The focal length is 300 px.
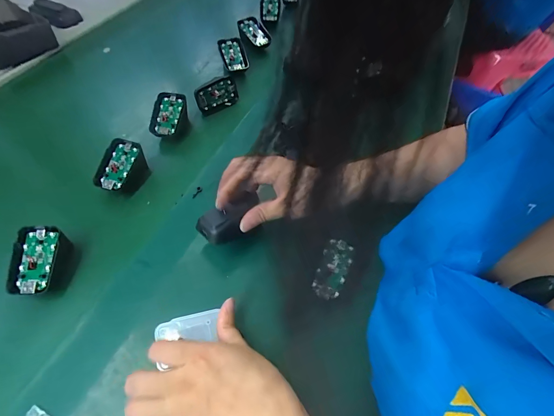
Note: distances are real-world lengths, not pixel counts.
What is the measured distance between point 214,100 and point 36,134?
408 mm

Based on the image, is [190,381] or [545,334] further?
[190,381]

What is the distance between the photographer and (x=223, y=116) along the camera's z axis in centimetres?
49.0

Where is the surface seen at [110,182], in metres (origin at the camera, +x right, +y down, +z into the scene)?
(-0.211, -0.032, 0.374)

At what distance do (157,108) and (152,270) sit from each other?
0.24 meters

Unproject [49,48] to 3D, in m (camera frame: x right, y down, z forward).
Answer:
(-0.403, -0.282, 0.523)

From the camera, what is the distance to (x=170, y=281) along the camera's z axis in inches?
12.69

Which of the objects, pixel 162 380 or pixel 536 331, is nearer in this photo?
pixel 536 331

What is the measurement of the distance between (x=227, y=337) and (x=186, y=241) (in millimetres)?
130

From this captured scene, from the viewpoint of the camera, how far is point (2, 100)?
51.6 cm

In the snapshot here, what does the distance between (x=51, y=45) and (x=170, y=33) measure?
30.7cm

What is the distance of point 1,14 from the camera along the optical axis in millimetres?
562

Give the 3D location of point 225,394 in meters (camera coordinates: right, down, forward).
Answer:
(-0.038, 0.137, 0.216)

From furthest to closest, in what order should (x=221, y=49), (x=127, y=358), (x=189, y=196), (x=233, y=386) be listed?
(x=221, y=49) > (x=189, y=196) > (x=127, y=358) > (x=233, y=386)

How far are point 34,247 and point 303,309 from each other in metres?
0.29

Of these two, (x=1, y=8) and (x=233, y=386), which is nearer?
(x=233, y=386)

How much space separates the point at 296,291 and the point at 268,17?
58.3 centimetres

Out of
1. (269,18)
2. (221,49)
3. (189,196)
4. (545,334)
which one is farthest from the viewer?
(269,18)

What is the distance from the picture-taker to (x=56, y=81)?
565mm

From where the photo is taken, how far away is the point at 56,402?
0.830 ft

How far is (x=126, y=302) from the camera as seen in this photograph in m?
0.31

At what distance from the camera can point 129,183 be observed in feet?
1.26

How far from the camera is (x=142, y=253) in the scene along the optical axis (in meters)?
0.34
